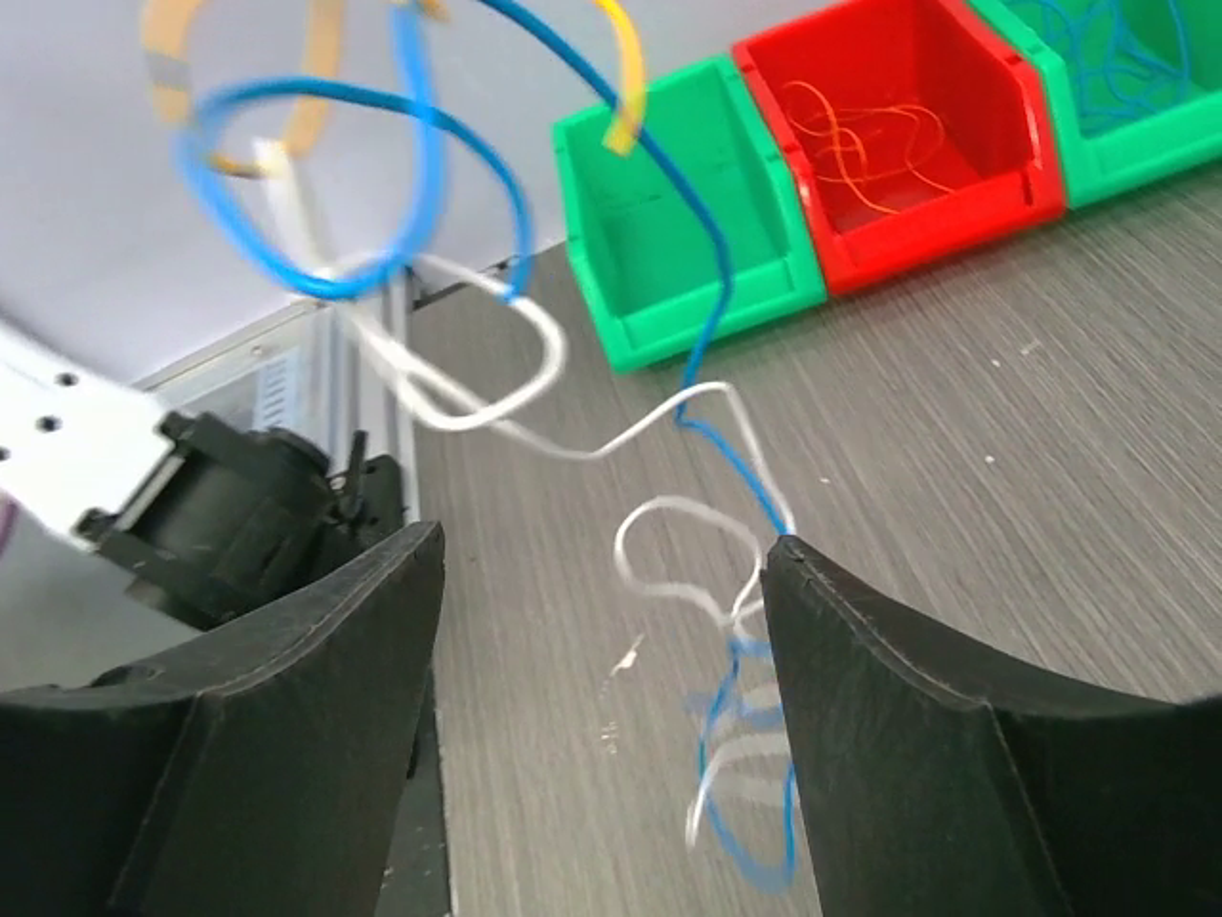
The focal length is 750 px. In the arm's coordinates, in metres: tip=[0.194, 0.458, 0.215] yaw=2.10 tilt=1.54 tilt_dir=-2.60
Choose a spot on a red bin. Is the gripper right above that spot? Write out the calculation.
Red bin: at (909, 123)
Going straight down, the gripper lands at: (769, 791)
Gap right in the image ≈ 0.142 m
Gap up in the image ≈ 0.378 m
Image right, in the arm's axes = (cos(yaw), sin(yaw)) = (cos(2.10), sin(2.10)) = (-0.505, 0.863)
Image up, in the arm's axes = (-sin(yaw), cos(yaw)) = (-0.863, -0.505)
Move = gap right × image right + gap up × image up = 0.142 × (-0.505, 0.863) + 0.378 × (-0.863, -0.505) = (-0.398, -0.068) m
New position = tip + move = (0.194, 0.458) + (-0.398, -0.068) = (-0.204, 0.390) m
Length of the move = √((-0.398)² + (-0.068)²) = 0.404 m
Lined up (within 0.02 m)? 0.404 ≥ 0.02, so no
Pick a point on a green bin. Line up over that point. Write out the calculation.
Green bin: at (642, 262)
Going straight down, the gripper lands at: (769, 791)
Gap right in the image ≈ -0.040 m
Gap up in the image ≈ 0.328 m
Image right, in the arm's axes = (cos(yaw), sin(yaw)) = (cos(2.10), sin(2.10)) = (-0.505, 0.863)
Image up, in the arm's axes = (-sin(yaw), cos(yaw)) = (-0.863, -0.505)
Move = gap right × image right + gap up × image up = -0.040 × (-0.505, 0.863) + 0.328 × (-0.863, -0.505) = (-0.263, -0.200) m
New position = tip + move = (0.194, 0.458) + (-0.263, -0.200) = (-0.069, 0.258) m
Length of the move = √((-0.263)² + (-0.200)²) = 0.330 m
Already lined up (within 0.02 m)? 0.330 ≥ 0.02, so no
